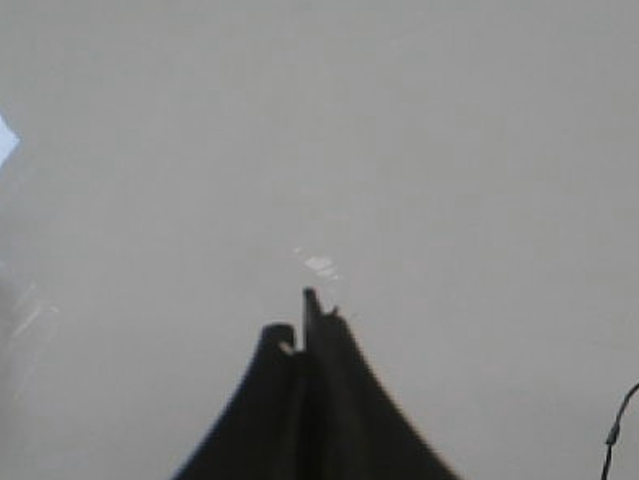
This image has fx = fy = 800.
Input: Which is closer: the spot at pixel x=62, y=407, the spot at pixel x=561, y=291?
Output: The spot at pixel x=561, y=291.
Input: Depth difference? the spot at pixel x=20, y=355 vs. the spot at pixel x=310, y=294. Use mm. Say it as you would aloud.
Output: Ninety-eight millimetres.
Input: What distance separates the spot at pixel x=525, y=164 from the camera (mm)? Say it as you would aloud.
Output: Four hundred fifty-eight millimetres.
